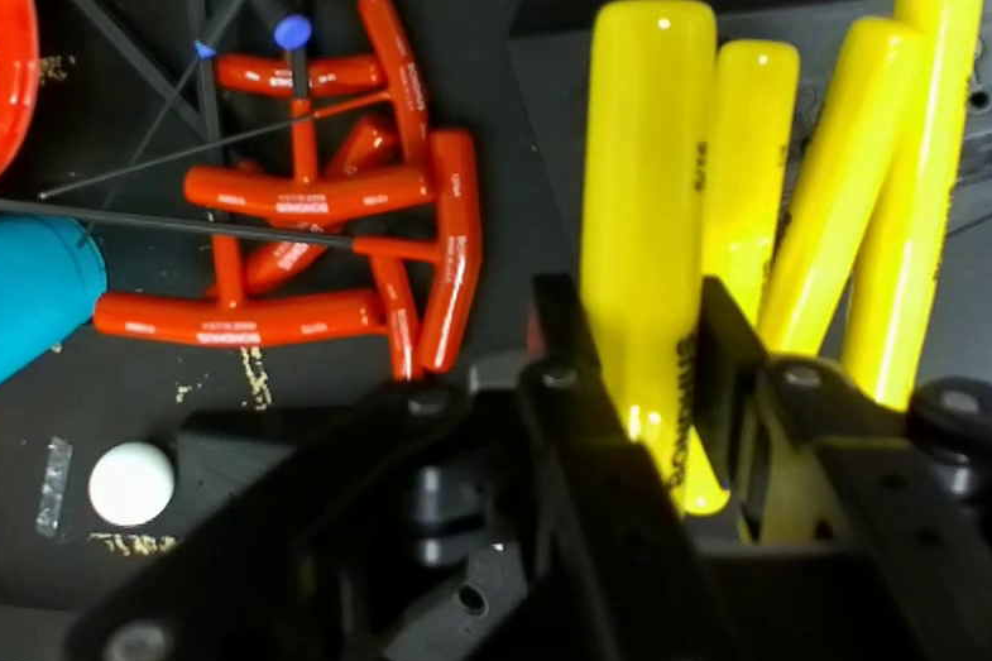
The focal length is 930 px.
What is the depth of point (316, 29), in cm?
38.1
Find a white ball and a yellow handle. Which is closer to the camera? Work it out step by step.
White ball: at (130, 477), depth ≈ 45.5 cm
Yellow handle: at (653, 32), depth ≈ 14.0 cm
Depths: 14.0 < 45.5
Answer: yellow handle
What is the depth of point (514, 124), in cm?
36.3
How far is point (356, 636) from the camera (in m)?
0.10
